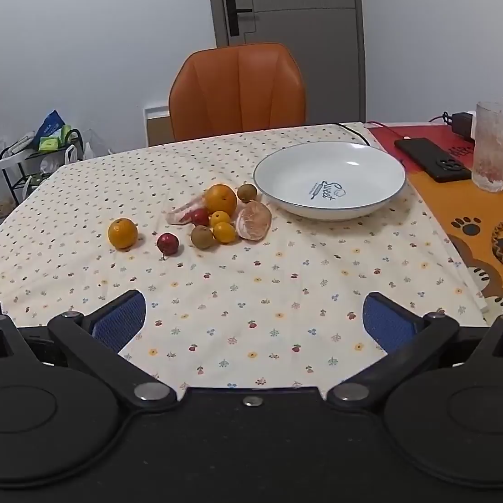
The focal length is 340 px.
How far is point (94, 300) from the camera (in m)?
0.323
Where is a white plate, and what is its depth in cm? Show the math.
Pixel: (332, 180)
Edges: (254, 180), (405, 180)
Size in the image = 405 - 254 = 151 px
True size ≈ 20.7 cm
Depth = focal length * true size / size in the image = 340 * 20.7 / 151 = 46.6 cm
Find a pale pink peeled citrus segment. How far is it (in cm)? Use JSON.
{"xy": [254, 217], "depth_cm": 41.9}
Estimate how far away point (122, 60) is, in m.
1.860
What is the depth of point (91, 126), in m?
2.064
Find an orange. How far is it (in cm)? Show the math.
Pixel: (123, 231)
Edges: (122, 218), (122, 249)
Size in the image = 249 - 218 = 31 px
True size ≈ 3.7 cm
Depth = focal length * true size / size in the image = 340 * 3.7 / 31 = 40.6 cm
